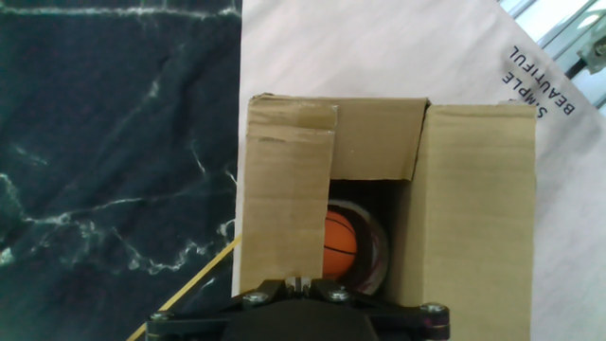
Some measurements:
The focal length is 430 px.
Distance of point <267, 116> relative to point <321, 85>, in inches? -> 6.4 in
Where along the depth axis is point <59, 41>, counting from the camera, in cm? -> 38.3 cm
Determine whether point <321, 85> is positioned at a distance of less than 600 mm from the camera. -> Yes
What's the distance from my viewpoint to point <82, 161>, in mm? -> 381 mm
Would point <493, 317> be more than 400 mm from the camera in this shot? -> No
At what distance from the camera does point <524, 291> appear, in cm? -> 23.5 cm
